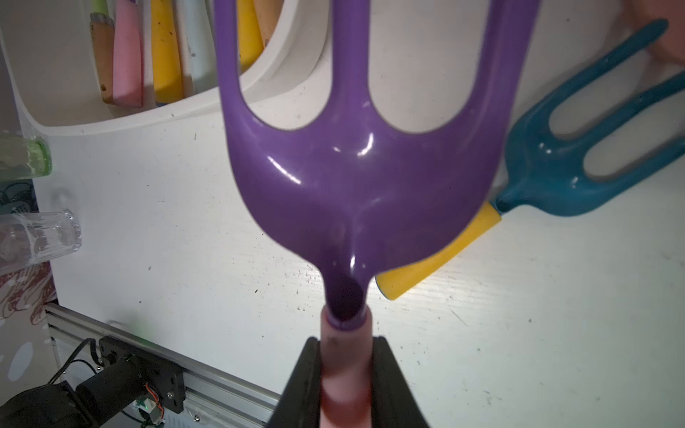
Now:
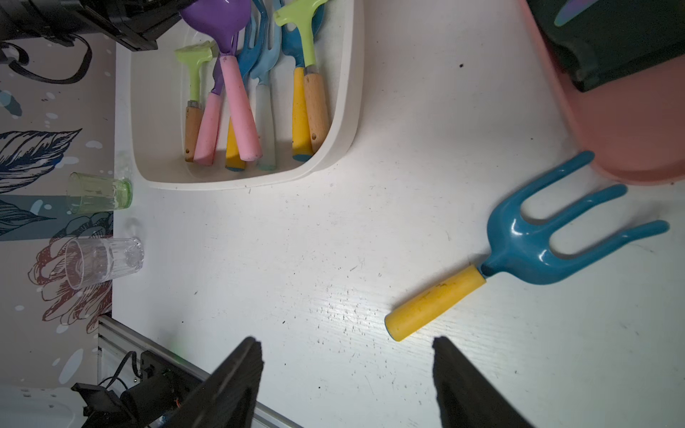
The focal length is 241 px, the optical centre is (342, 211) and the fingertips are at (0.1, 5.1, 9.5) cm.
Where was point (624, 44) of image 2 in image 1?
out of view
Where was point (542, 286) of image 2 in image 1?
[569, 218]
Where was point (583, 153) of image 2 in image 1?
[640, 33]
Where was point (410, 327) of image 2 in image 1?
[407, 283]
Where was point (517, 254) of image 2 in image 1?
[540, 182]
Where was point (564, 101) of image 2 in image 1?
out of view
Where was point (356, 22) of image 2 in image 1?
out of view
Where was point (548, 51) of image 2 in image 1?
out of view
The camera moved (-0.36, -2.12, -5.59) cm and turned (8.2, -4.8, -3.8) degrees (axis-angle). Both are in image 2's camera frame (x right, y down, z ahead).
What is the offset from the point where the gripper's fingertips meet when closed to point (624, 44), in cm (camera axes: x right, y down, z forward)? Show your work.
Same point in image 1: out of view, so can't triangulate
Depth ≈ 16.3 cm
Right of the camera ≈ 19.2 cm
Down from the camera ≈ -10.6 cm
Offset = (right, down, depth) − fingertips = (19.2, -10.6, 16.3) − (0.1, 5.1, 9.5) = (19.1, -15.7, 6.8) cm
Is that point where the fingertips would close? no
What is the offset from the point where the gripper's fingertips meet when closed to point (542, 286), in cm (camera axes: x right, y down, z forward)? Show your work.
Same point in image 1: (569, 218)
Lens distortion: small
Corrected for the turn = (569, 218) rotated by (-8.2, 4.8, 3.8) degrees = (613, 273)
Shift in x = 613 − 542 = 71 px
Pixels from centre = 613 − 342 = 271 px
Depth = (focal length × move right − pixels from centre × move ahead) ÷ shift = (241 × (-0.36) − 271 × (-5.59)) ÷ 71 = (-86.76 − (-1514.89)) ÷ 71 = 1428.13 ÷ 71 = 20.1 cm
Right of the camera ≈ 16.7 cm
Down from the camera ≈ 5.8 cm
Offset = (right, down, depth) − fingertips = (16.7, 5.8, 20.1) − (0.1, 5.1, 9.5) = (16.6, 0.7, 10.6) cm
Is that point where the fingertips would close? no
